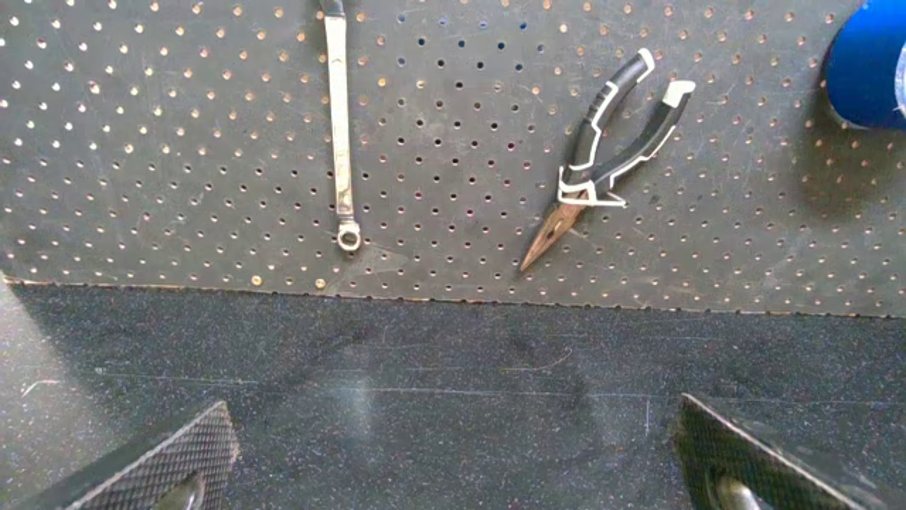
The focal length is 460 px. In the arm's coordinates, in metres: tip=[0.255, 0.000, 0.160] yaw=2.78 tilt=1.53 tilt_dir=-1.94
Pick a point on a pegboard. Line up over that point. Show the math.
Pegboard: pixel (167, 177)
Where the gripper would land: below the picture
Error right in the picture ≈ -0.219 m
Error up in the picture ≈ 0.244 m
Picture right, in the arm's axes = (cos(yaw), sin(yaw)) = (cos(2.78), sin(2.78)) = (-0.935, 0.354)
Picture up, in the arm's axes = (-sin(yaw), cos(yaw)) = (-0.354, -0.935)
Move = error right × picture right + error up × picture up = -0.219 × (-0.935, 0.354) + 0.244 × (-0.354, -0.935) = (0.118, -0.306) m
Goal = tip + move = (0.255, 0.000) + (0.118, -0.306) = (0.373, -0.306) m
Distance to move = √(0.118² + (-0.306)²) = 0.328 m
Lined up to begin with (within 0.02 m)? 0.328 ≥ 0.02, so no
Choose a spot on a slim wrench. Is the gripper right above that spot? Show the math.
Slim wrench: pixel (347, 228)
Where the gripper would land: below the picture
Error right in the picture ≈ -0.084 m
Error up in the picture ≈ 0.245 m
Picture right, in the arm's axes = (cos(yaw), sin(yaw)) = (cos(2.78), sin(2.78)) = (-0.935, 0.354)
Picture up, in the arm's axes = (-sin(yaw), cos(yaw)) = (-0.354, -0.935)
Move = error right × picture right + error up × picture up = -0.084 × (-0.935, 0.354) + 0.245 × (-0.354, -0.935) = (-0.008, -0.259) m
Goal = tip + move = (0.255, 0.000) + (-0.008, -0.259) = (0.247, -0.259) m
Distance to move = √((-0.008)² + (-0.259)²) = 0.259 m
Lined up (within 0.02 m)? 0.259 ≥ 0.02, so no
